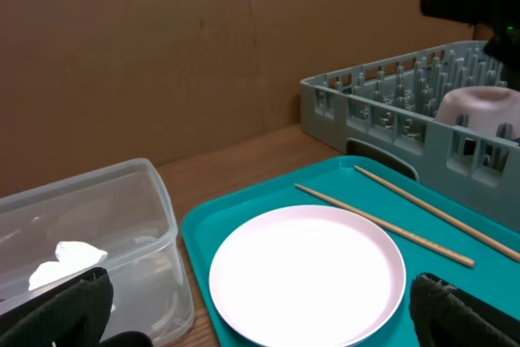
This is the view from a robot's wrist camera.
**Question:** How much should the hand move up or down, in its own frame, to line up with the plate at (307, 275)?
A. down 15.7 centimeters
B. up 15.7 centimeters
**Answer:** A

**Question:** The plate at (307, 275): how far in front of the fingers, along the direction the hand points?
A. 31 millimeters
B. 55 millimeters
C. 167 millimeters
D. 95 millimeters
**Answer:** C

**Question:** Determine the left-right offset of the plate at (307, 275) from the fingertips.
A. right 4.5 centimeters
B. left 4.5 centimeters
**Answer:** A

